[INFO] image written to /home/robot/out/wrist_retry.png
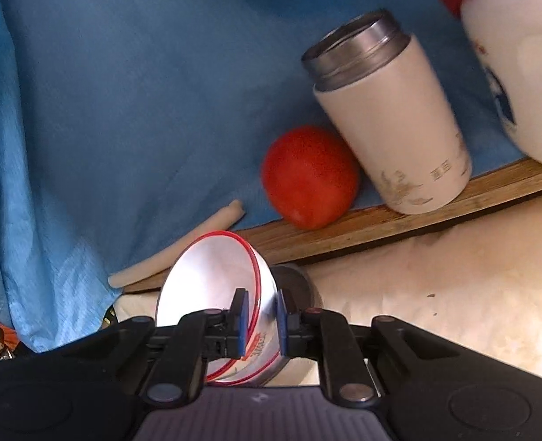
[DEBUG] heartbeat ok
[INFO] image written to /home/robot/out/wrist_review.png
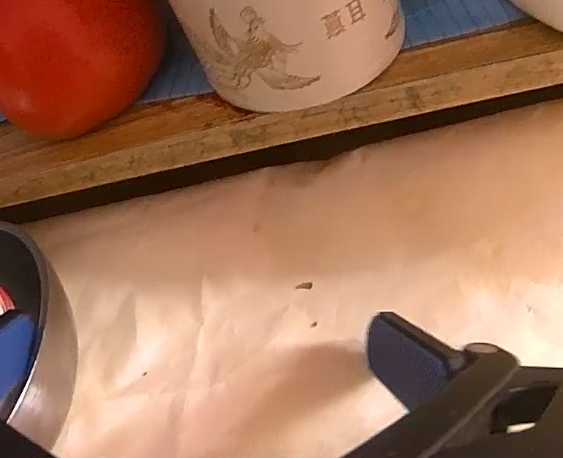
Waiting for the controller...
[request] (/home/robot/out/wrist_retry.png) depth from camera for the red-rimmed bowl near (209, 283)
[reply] ~18.0 centimeters
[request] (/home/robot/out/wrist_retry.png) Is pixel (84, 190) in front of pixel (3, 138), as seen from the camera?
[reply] no
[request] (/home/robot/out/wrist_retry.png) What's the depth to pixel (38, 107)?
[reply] ~29.0 centimeters
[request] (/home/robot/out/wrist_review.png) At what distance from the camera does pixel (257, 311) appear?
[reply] ~19.0 centimeters
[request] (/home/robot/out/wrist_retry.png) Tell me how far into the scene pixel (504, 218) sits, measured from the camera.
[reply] ~17.8 centimeters
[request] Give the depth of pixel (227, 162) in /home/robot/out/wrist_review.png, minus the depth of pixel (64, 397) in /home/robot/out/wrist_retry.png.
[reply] 16.0 centimeters
